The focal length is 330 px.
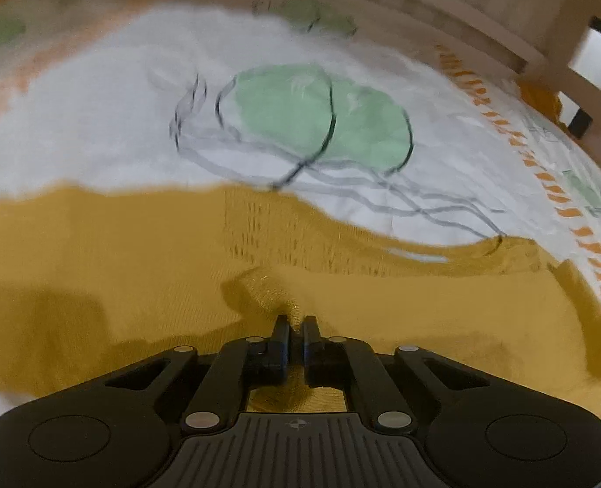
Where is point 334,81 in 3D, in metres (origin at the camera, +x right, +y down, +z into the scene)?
(0.047, -0.225, 0.410)

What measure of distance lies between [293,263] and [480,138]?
41.1 centimetres

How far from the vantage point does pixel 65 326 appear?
123 mm

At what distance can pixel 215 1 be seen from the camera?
1.887ft

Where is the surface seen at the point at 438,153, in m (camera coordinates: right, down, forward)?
(0.157, -0.104, 0.338)

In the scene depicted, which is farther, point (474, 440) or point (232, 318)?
point (232, 318)

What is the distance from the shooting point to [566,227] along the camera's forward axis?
337 mm

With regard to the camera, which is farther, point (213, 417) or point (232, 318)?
point (232, 318)

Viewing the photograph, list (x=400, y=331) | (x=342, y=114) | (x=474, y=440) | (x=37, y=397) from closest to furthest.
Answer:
(x=474, y=440) → (x=37, y=397) → (x=400, y=331) → (x=342, y=114)

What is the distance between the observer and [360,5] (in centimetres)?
76.6

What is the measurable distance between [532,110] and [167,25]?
93.1 centimetres

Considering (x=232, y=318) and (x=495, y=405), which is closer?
(x=495, y=405)

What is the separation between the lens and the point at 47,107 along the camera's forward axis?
0.241 metres

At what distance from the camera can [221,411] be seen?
2.54 inches

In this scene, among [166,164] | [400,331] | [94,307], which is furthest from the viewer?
[166,164]

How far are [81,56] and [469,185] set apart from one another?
529 mm

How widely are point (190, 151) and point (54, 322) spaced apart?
0.558 ft

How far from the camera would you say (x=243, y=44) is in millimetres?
447

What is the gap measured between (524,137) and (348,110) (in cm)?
45.1

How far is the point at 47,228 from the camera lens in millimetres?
150

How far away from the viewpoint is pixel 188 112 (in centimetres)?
29.5

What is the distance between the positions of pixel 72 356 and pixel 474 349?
0.220 metres

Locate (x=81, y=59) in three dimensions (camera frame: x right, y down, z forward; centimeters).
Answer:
(-30.2, -25.9, 32.0)
